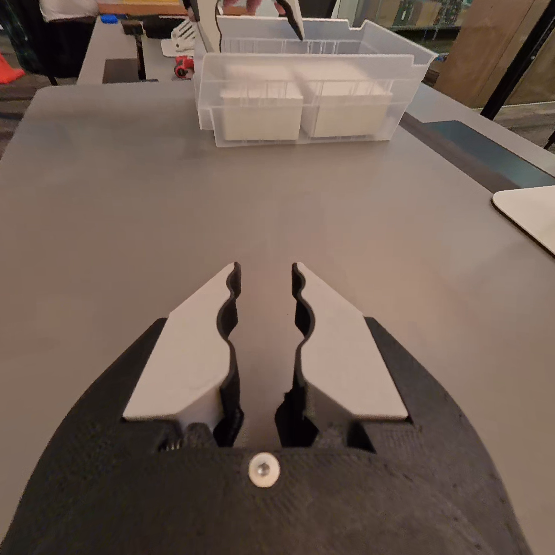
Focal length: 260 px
The spot at <501, 487> vs the spot at <321, 365>: is the first one farther from the camera? no
So is the spot at <438, 203> further from the camera than 17cm, would you say? yes
Estimate the camera's range to the spot at <184, 120>. Measure in centimetres. 42
I'm trying to figure out if the spot at <261, 298> or the spot at <251, 446> is closer to the camera. Which? spot at <251, 446>
How far does the spot at <119, 105> lie from the point of view of this shot (centimetres)? 44
What's the as-the-crow-flies distance from the spot at <119, 105> to the spot at <321, 365> (centimetres)? 55
